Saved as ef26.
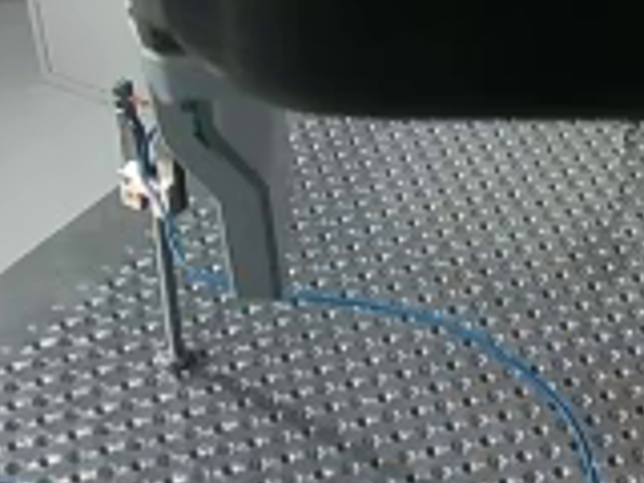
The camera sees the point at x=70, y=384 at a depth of 65.4 centimeters.
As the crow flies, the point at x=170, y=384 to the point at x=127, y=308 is 6.9 centimeters.
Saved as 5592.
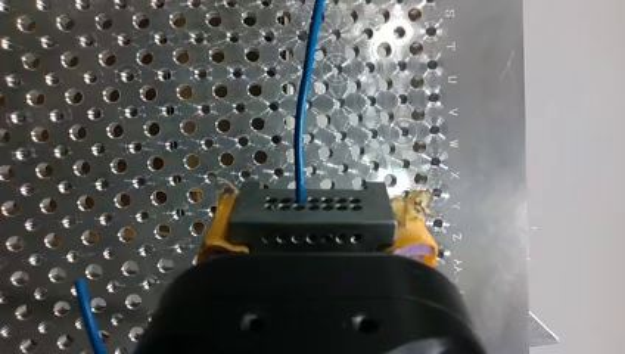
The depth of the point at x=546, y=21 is 30.3 centimeters.
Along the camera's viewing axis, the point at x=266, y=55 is 26.2 centimeters out.
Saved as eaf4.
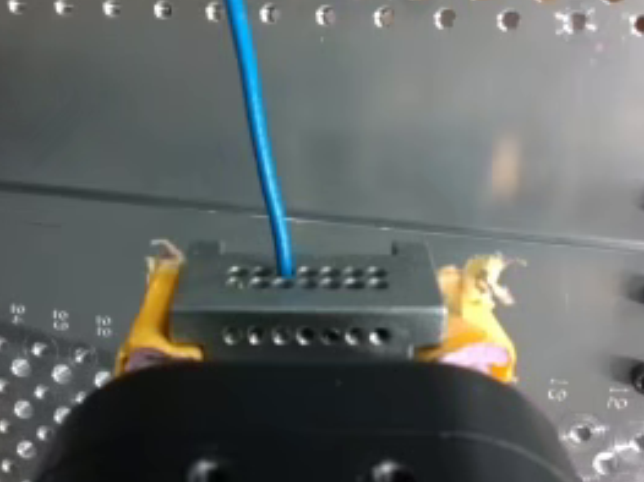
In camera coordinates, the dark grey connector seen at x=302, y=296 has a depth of 11.6 centimeters.
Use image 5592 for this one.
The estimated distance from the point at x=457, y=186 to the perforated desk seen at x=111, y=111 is 21.5 centimeters.
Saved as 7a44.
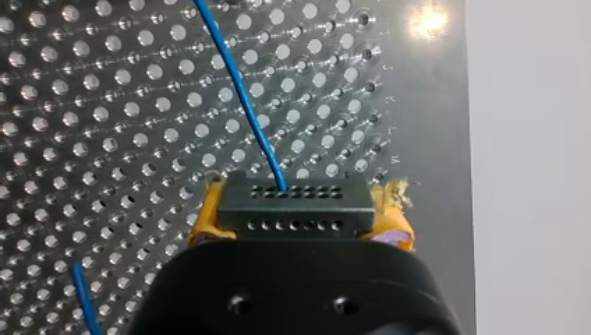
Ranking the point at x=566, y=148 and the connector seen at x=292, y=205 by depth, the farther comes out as the point at x=566, y=148.
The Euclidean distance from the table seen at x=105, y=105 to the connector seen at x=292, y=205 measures 19.9 centimeters.
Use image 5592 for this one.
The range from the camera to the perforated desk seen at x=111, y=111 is 25.2 centimeters.
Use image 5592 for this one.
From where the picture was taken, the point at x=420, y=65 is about 27.6 centimeters away.
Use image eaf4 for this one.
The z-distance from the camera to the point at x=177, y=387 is 8.3 centimeters.
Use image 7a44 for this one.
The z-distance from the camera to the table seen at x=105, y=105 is 26.7 centimeters.
